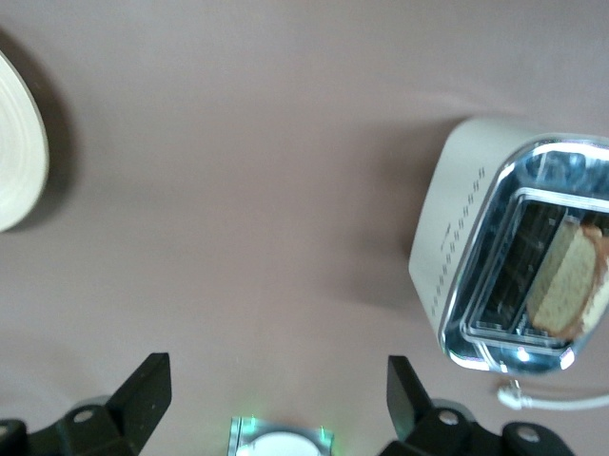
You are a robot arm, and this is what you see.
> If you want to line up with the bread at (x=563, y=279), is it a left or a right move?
right
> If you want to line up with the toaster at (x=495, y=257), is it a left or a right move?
right
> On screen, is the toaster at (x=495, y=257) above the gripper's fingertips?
yes
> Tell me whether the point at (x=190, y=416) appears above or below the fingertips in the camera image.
below
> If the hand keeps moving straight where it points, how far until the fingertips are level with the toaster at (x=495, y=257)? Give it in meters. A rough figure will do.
0.18 m
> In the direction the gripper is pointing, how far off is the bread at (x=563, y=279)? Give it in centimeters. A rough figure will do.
18 cm
